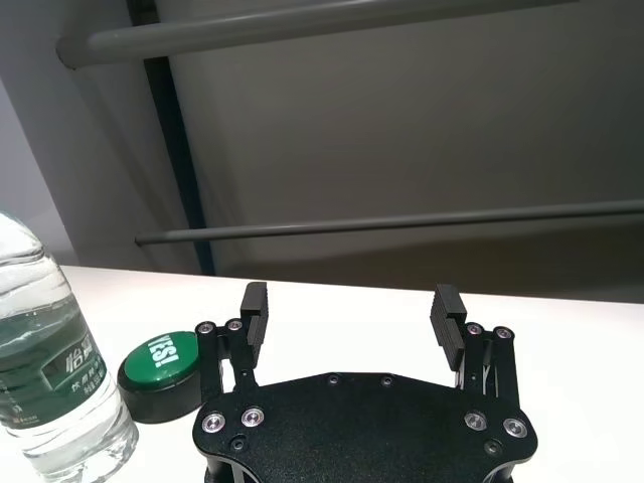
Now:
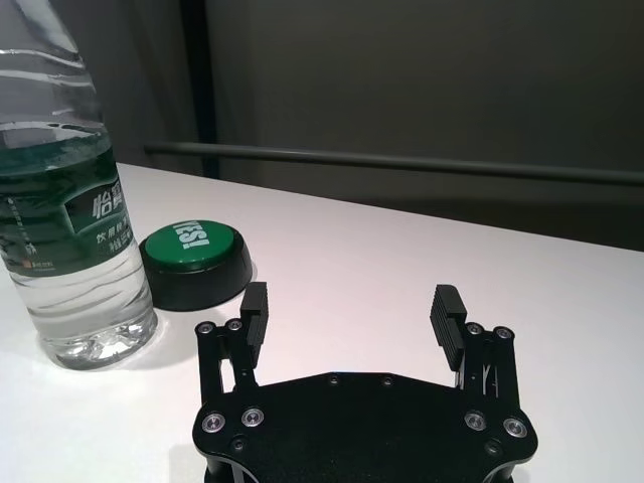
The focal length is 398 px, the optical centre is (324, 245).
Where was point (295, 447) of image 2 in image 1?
on the gripper
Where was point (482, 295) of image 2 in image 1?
hidden
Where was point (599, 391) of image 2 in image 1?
out of view
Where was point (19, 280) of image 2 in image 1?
[12, 432]
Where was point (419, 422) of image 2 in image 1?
on the gripper
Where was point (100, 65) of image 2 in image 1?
[90, 167]
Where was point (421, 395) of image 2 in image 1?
on the gripper
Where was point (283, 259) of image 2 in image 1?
hidden
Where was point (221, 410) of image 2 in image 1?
on the gripper
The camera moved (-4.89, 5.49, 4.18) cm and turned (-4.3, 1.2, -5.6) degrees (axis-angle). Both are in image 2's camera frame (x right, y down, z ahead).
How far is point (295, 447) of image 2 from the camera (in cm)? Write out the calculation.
Match in image 1: it moves with the camera, so can't triangulate
Depth ≈ 9.4 cm
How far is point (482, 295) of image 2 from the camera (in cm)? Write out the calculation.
Match in image 1: hidden, so can't triangulate
Depth ≈ 29.4 cm
